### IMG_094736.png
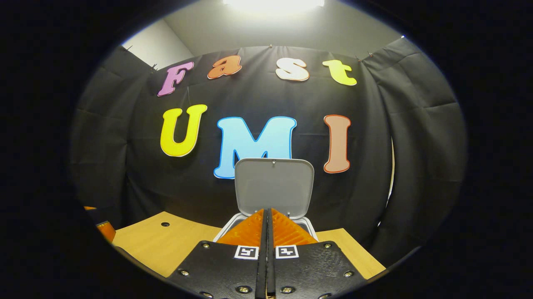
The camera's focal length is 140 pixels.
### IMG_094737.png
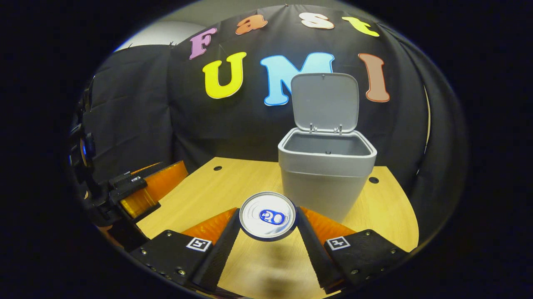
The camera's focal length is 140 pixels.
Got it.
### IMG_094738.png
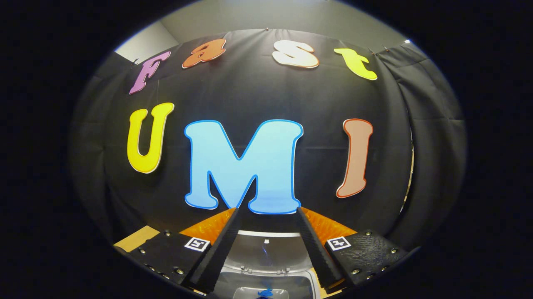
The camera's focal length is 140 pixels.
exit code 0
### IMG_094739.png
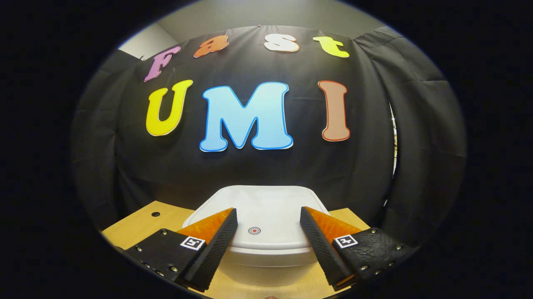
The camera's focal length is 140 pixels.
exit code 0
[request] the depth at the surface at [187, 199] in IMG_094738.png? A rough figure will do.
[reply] 34 cm.
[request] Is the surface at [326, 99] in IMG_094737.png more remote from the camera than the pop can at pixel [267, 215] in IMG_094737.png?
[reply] Yes.
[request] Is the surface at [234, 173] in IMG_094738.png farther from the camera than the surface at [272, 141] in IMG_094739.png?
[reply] No.
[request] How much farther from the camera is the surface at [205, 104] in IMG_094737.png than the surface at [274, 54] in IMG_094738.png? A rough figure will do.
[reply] 34 cm.
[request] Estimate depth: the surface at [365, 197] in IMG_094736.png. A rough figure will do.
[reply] 52 cm.
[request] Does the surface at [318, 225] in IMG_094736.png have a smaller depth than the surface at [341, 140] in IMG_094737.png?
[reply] No.
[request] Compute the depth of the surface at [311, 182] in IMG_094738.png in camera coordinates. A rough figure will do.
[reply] 34 cm.
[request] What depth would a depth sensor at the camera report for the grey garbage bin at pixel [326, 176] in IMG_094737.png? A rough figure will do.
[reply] 22 cm.
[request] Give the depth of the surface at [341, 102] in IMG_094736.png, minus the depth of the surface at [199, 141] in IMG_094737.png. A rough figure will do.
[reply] -30 cm.
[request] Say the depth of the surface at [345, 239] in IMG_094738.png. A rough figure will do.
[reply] 6 cm.
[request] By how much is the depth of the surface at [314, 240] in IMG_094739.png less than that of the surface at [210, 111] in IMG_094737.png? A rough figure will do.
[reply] 63 cm.
